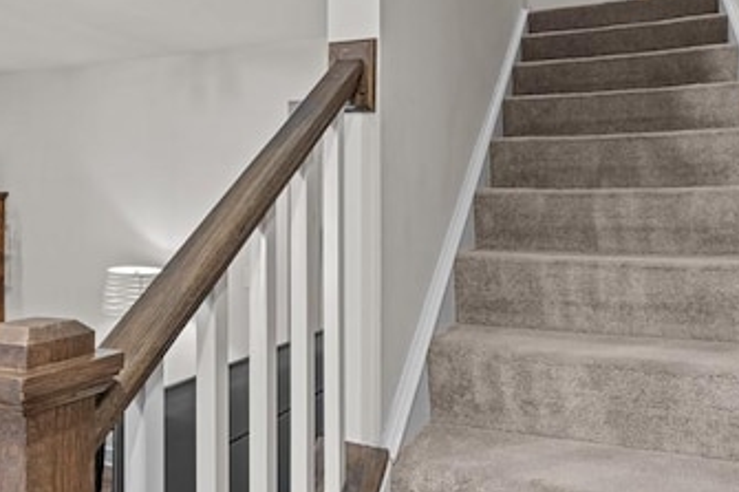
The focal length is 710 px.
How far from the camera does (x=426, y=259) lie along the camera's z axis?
181cm

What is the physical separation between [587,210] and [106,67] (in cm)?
396

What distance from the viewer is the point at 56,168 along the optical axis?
520cm

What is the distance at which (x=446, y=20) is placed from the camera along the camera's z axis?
1.94 metres

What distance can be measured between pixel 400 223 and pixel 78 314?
4180mm

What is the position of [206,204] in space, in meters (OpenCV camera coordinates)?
(-1.05, -0.28, 4.59)

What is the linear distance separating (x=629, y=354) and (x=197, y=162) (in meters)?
3.56

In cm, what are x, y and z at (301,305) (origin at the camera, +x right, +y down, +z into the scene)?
(-12, 10, 124)

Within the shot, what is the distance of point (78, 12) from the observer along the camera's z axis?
3665 mm

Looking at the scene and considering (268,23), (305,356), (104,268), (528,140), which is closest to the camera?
(305,356)

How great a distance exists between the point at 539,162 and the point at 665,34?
101 centimetres

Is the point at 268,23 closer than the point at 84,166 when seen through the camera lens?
Yes

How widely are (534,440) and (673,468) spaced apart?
0.94ft

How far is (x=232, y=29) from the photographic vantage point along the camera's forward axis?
399 centimetres

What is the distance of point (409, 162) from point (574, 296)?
572 millimetres

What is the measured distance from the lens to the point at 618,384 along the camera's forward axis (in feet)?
5.10

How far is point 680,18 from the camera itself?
2910 mm

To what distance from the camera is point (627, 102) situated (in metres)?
2.46

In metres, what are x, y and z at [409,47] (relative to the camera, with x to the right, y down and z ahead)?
(0.09, -0.46, 1.60)

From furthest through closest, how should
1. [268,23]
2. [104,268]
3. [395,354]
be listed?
[104,268]
[268,23]
[395,354]

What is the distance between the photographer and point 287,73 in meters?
4.31

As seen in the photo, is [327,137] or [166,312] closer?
[166,312]

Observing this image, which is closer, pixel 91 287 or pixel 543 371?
pixel 543 371
